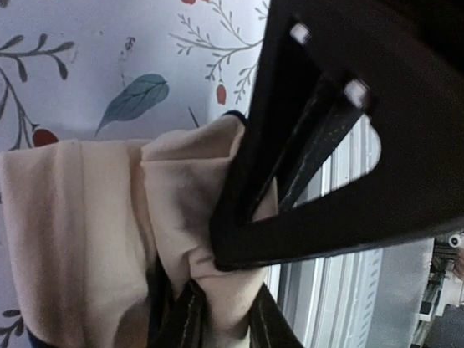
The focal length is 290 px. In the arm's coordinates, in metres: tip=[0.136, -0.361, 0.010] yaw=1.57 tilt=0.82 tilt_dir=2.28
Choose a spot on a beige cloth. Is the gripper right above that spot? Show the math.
Beige cloth: pixel (92, 208)
Spot straight below the gripper: (201, 278)
Error right in the picture: about -0.043 m
Error up in the picture: about 0.033 m
Picture right, in the arm's axes = (cos(yaw), sin(yaw)) = (cos(1.57), sin(1.57)) = (0.001, 1.000)
Picture up, in the arm's axes = (-sin(yaw), cos(yaw)) = (-1.000, 0.001)
Move = error right * picture right + error up * picture up = -0.043 * (0.001, 1.000) + 0.033 * (-1.000, 0.001) = (-0.033, -0.043) m
New position = tip + move = (0.136, -0.361) + (-0.033, -0.043) = (0.103, -0.404) m
Length of the move = sqrt((-0.033)^2 + (-0.043)^2) = 0.054 m
Lined up (within 0.02 m)? 0.054 >= 0.02, so no
